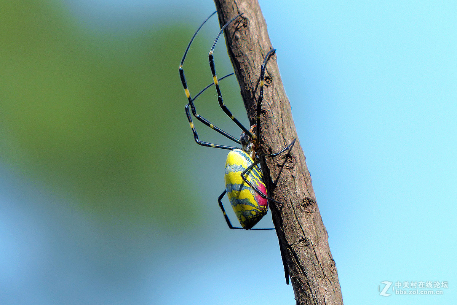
Q: will need to grip the spider at pixel (237, 158), how wide is it
A: About 0.026 meters across.
